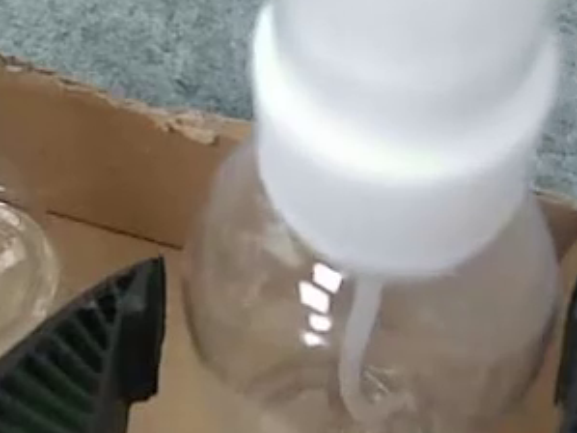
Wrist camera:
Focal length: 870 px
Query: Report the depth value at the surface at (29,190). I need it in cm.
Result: Around 20 centimeters.
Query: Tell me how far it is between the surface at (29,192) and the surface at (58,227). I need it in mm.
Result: approx 11 millimeters
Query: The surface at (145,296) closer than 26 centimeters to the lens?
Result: yep
